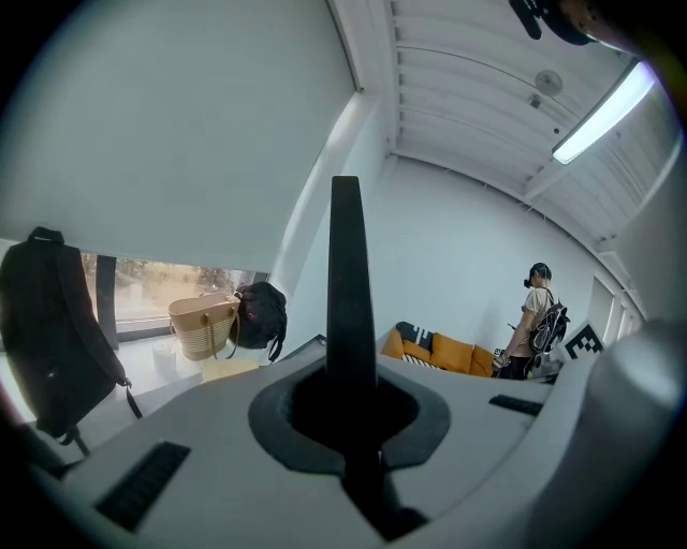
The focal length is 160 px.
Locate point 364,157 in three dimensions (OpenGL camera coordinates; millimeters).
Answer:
(202, 1067, -1339)

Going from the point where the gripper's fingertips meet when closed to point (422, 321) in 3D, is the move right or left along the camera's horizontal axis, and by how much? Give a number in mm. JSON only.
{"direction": "right", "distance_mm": 967}

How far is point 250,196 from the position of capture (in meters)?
0.75

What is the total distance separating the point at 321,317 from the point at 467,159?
284.6cm

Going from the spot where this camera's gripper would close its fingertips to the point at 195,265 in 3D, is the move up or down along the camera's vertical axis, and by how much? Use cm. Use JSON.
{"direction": "up", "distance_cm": 7.7}

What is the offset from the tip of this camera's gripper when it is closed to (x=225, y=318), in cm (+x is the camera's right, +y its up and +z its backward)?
(-57.8, -18.4, -56.8)

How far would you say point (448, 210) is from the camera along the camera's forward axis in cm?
184.8

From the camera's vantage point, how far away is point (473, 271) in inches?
67.97

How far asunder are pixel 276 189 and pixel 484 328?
2654mm

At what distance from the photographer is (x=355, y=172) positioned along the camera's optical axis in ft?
4.25

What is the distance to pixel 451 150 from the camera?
1644mm

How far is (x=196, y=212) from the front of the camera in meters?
0.52

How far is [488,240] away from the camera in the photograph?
1696mm

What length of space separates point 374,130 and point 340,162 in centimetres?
67.6

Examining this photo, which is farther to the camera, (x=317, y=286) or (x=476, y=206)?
(x=476, y=206)

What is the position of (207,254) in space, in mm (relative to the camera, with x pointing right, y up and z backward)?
(-636, 75, -636)

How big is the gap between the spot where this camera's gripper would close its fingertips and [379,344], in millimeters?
2074

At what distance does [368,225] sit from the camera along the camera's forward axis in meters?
2.06

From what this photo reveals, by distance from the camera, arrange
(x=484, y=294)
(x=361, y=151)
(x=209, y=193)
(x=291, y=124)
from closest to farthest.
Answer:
(x=209, y=193) < (x=291, y=124) < (x=361, y=151) < (x=484, y=294)

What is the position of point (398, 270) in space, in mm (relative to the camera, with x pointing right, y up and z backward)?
(688, -3, -1941)

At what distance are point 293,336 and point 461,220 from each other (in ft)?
7.77

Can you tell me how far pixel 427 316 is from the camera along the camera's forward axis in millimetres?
1821

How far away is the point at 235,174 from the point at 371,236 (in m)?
1.67

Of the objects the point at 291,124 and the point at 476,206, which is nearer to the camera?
the point at 291,124

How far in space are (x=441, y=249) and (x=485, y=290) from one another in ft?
2.61

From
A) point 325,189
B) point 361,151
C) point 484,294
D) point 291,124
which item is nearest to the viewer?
point 291,124

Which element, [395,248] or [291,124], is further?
[395,248]
